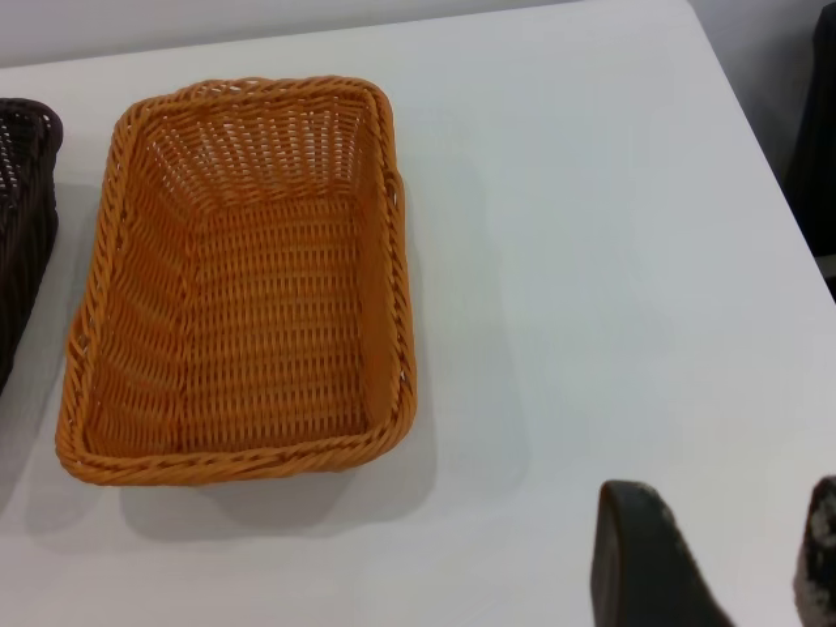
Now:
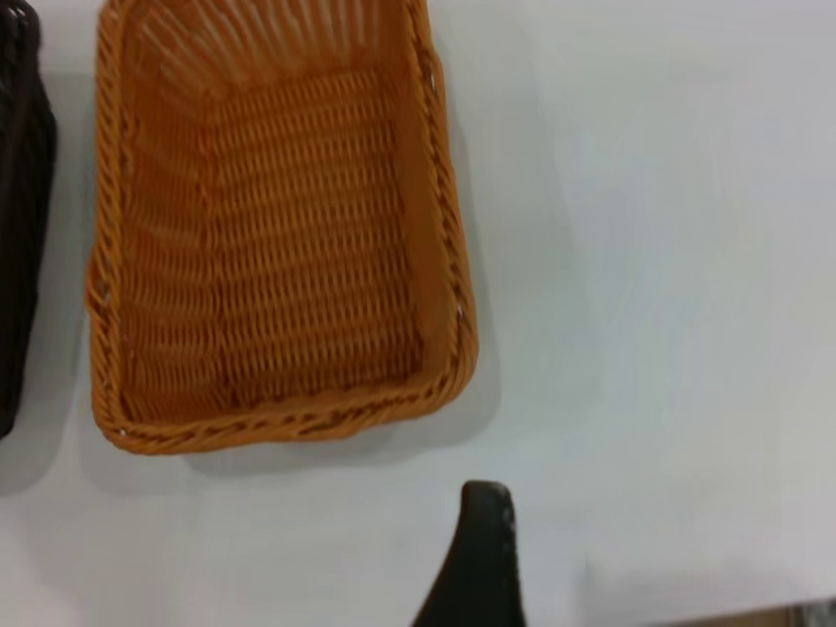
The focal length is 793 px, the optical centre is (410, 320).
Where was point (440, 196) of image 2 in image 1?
[394, 283]
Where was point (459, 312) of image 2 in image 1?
[401, 377]
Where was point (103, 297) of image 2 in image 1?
[83, 348]
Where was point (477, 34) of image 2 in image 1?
[437, 179]
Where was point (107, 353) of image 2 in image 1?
[78, 395]
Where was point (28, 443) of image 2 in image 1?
out of view
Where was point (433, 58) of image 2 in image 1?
[396, 179]
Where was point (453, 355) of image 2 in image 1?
[394, 411]
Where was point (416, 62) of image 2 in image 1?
[382, 182]
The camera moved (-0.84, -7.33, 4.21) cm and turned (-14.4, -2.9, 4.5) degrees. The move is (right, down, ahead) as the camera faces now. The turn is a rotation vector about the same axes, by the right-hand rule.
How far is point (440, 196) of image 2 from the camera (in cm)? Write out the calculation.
In image 1: (394, 283)
Lens distortion: small
Corrected for the turn = (394, 283) rotated by (14.4, 2.9, -4.5) degrees = (423, 76)
Parallax in y = 76 - 196 = -120 px
Pixels from centre = 76 - 320 = -244 px
Depth = (focal length * move down - pixels from centre * move ahead) / parallax = (793 * (-7.33) - (-244) * 4.21) / (-120) = (-5812.69 - (-1027.24)) / (-120) = -4785.45 / (-120) = 39.9 cm
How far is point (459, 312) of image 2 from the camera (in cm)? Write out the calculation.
In image 1: (401, 377)
Lens distortion: small
Corrected for the turn = (401, 377) rotated by (14.4, 2.9, -4.5) degrees = (438, 175)
Parallax in y = 175 - 312 = -137 px
Pixels from centre = 175 - 320 = -145 px
Depth = (focal length * move down - pixels from centre * move ahead) / parallax = (793 * (-7.33) - (-145) * 4.21) / (-137) = (-5812.69 - (-610.45)) / (-137) = -5202.24 / (-137) = 38.0 cm
